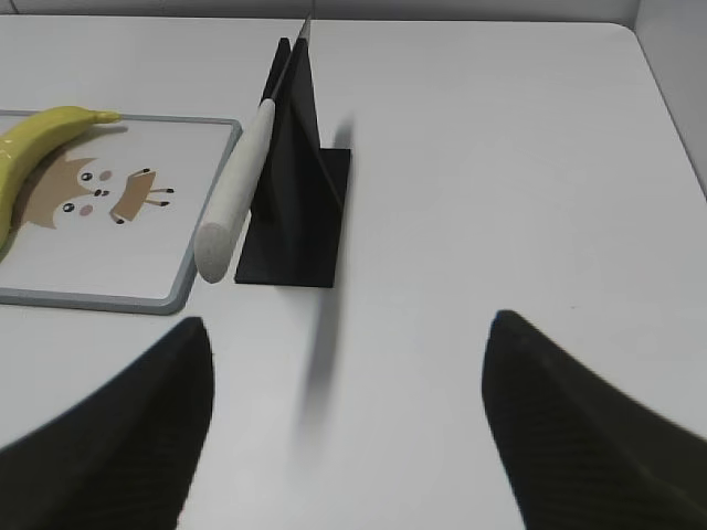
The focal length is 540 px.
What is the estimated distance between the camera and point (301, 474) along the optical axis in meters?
0.331

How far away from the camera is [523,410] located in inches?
3.91

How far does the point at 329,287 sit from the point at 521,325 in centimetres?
30.9

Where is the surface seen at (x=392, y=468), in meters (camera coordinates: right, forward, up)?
(0.022, 0.330, -0.136)

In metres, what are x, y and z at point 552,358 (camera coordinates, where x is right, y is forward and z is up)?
(0.035, 0.096, -0.020)

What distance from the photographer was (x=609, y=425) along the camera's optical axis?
7.6 centimetres

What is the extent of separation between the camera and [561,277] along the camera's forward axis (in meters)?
0.410

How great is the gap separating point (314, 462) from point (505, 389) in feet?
0.842

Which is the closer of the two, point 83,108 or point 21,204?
point 21,204

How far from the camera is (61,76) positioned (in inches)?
23.37

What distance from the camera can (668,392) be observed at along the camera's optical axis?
0.353m

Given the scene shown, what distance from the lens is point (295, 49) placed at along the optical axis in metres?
0.398

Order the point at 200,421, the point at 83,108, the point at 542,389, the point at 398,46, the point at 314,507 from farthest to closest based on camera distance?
the point at 398,46
the point at 83,108
the point at 314,507
the point at 200,421
the point at 542,389

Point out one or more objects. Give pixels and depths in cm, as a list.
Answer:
- black knife stand [293,188]: 39.5 cm

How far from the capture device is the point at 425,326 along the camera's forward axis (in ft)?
1.279

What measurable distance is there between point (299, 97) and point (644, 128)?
1.083 ft

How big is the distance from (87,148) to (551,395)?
526mm
